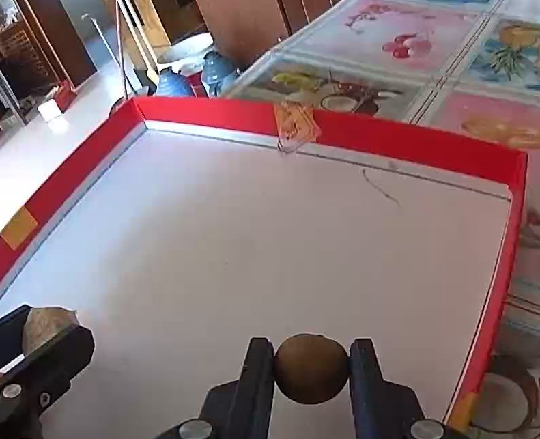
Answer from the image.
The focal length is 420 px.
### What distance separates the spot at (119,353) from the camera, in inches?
6.8 in

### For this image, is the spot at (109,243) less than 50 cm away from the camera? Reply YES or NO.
YES

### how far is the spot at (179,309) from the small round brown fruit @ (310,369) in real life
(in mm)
90 mm

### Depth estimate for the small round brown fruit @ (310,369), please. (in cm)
10.6 cm

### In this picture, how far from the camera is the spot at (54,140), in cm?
245.9 cm

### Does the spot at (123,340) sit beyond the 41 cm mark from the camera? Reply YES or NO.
NO

